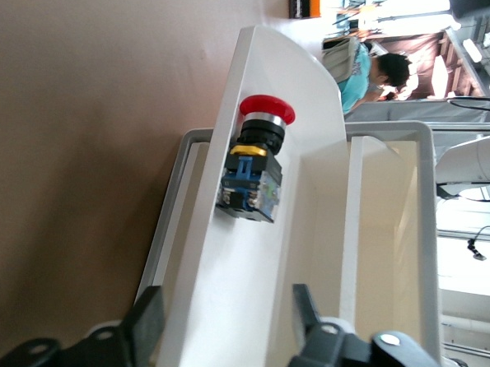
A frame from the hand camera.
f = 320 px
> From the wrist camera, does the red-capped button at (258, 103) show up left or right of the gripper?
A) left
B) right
B
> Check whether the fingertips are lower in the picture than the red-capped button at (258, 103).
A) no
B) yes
B
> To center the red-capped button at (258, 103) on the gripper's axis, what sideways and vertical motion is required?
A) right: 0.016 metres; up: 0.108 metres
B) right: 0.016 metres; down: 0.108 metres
A
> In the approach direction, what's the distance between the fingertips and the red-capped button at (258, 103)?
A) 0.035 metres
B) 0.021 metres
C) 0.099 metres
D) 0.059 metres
D
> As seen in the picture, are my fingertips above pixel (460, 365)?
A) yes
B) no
A
